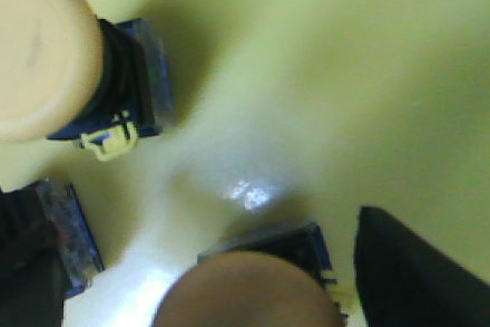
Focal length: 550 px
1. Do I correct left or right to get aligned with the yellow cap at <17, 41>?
Left, as far as I can tell.
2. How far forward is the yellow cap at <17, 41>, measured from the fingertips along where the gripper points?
1.4 cm ahead.
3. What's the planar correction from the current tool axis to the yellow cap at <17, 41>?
It's 4.2 cm to the left and 4.3 cm up.
